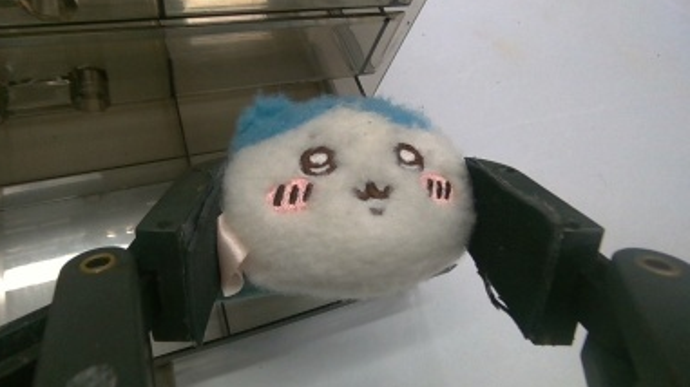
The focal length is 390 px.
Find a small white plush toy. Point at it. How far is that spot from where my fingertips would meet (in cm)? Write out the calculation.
Where the fingertips would meet: at (341, 188), depth ≈ 11.2 cm
Small white plush toy: at (346, 217), depth ≈ 7.1 cm
Forward = object depth − fingertip depth = 7.1 − 11.2 = -4.1 cm
Right of the fingertips ≈ -0.3 cm
Down from the fingertips ≈ 0.5 cm
Total distance = √(forward² + right² + down²) = √((-4.1)² + (-0.3)² + 0.5²) = 4.1 cm
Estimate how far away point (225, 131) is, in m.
0.174
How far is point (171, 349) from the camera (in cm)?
13.0
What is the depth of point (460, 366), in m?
0.151
